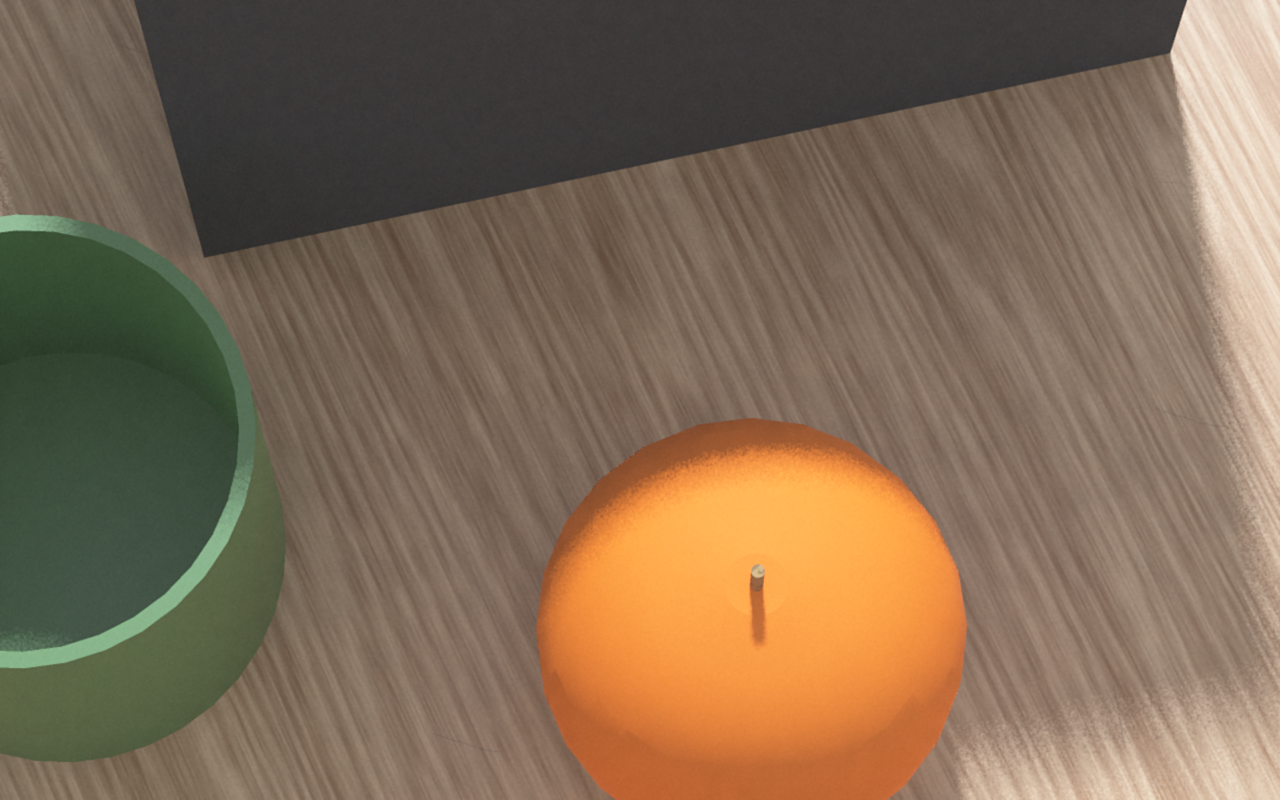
From this vantage point, how far off is point (301, 48)?
(a) 3118 millimeters (b) 5968 millimeters (c) 851 millimeters (d) 1629 millimeters
-> (c)
distance from camera to point (602, 266)?
(a) 949 millimeters (b) 434 millimeters (c) 2077 millimeters
-> (a)
How far is point (1106, 211) from me, looking through this camera?
(a) 953 millimeters (b) 1990 millimeters (c) 4155 millimeters
-> (a)
Based on this photo, what's the distance between point (1187, 14) and point (301, 48)?
(a) 858 millimeters (b) 207 millimeters (c) 1748 millimeters (d) 421 millimeters
-> (b)
What's the distance from my viewpoint to point (1187, 14)?
(a) 688 millimeters (b) 1352 millimeters (c) 965 millimeters
-> (c)
